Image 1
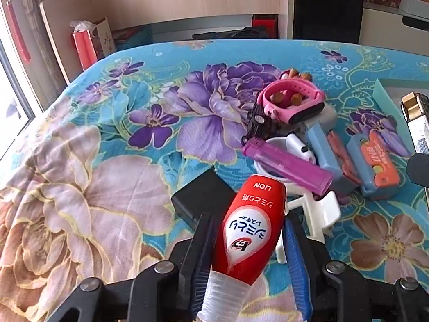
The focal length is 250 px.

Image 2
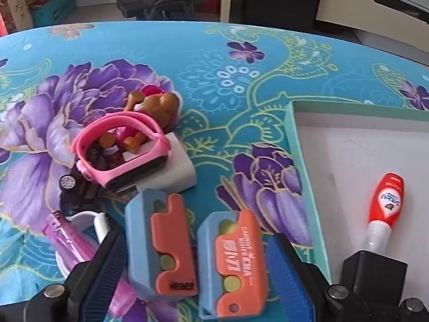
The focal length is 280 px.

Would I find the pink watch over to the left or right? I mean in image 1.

right

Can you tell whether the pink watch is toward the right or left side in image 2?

left

